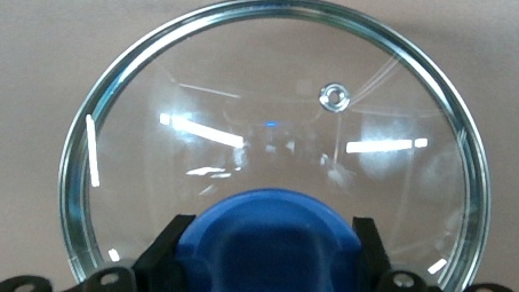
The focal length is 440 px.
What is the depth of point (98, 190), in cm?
17.8
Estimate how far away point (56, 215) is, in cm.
31.5
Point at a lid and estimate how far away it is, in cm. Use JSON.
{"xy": [293, 93], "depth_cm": 28.3}
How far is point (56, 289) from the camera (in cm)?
32.6
